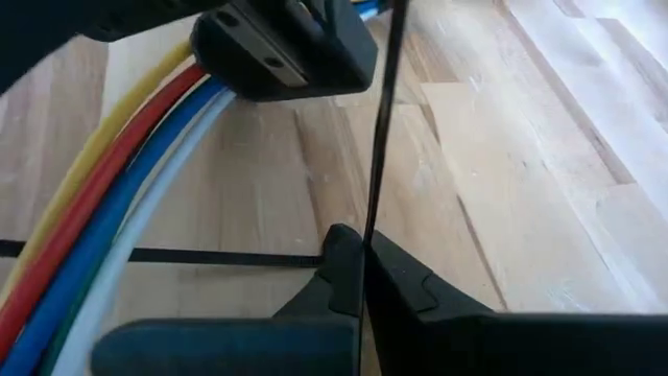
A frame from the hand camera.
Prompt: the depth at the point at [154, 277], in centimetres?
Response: 9.5 centimetres

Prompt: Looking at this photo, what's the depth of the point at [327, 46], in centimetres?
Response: 8.9 centimetres

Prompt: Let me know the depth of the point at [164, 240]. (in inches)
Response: 4.0 inches

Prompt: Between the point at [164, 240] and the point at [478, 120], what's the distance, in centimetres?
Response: 13.7 centimetres

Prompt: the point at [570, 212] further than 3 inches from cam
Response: Yes

